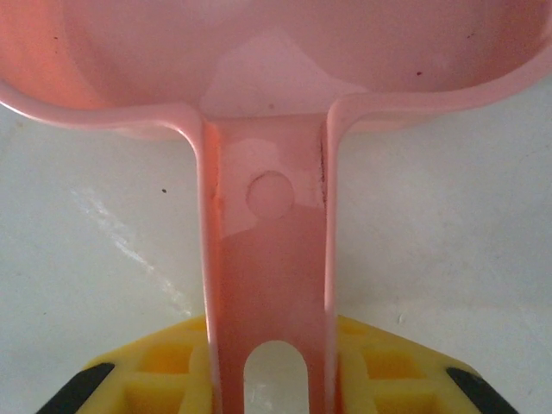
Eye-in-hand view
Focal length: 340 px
If I'm looking through this camera, how far away is the spot at pixel <376, 54>?
1) 9.9 centimeters
2) 4.7 centimeters
1
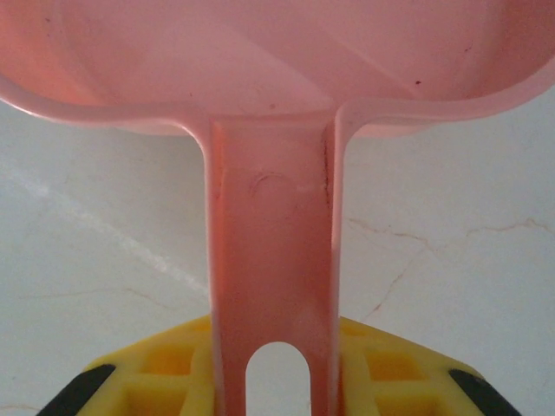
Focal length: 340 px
If I'm looking through this camera, how far away is the spot at pixel <542, 268>?
1) 15.6 centimeters
2) 31.6 centimeters
3) 7.7 centimeters
1
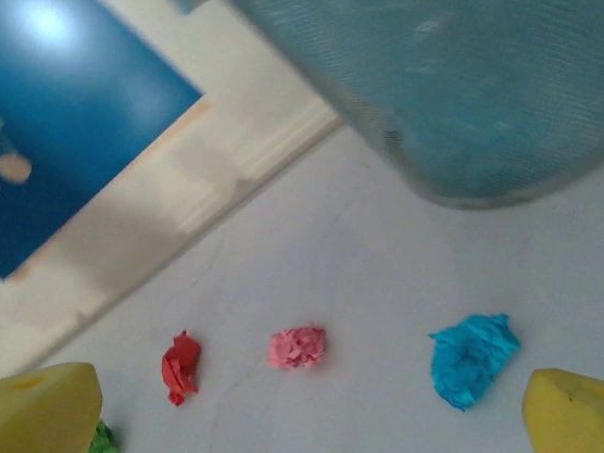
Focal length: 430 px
If I'm looking through this camera, how far away is the spot at pixel <266, 34>?
1) 7.3 centimeters
2) 23.2 centimeters
3) 41.4 centimeters
4) 13.0 centimeters
2
